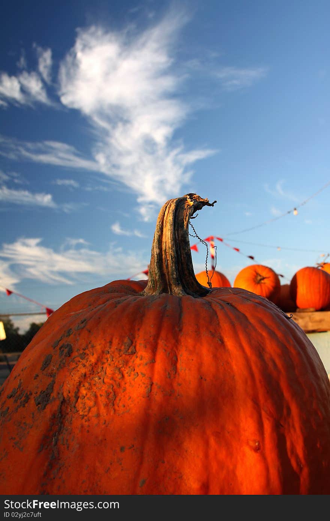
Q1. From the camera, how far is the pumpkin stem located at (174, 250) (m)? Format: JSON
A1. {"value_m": 0.571}

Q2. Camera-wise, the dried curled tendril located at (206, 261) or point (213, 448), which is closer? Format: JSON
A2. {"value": "point (213, 448)"}

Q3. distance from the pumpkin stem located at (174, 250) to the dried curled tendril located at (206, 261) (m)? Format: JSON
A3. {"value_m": 0.060}

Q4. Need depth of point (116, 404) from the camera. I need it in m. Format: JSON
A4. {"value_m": 0.456}

